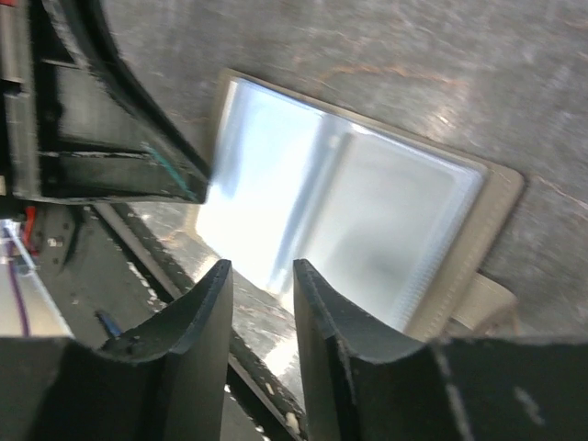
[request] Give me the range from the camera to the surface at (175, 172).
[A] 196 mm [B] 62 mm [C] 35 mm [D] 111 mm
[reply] A
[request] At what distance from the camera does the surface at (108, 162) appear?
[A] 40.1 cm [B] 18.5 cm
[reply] B
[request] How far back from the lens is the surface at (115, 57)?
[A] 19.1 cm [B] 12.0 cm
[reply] A
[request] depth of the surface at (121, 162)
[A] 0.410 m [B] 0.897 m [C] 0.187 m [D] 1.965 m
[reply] C
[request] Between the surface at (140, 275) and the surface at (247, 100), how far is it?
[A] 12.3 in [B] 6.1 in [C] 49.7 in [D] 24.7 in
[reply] B
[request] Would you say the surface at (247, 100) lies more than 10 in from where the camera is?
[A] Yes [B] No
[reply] B
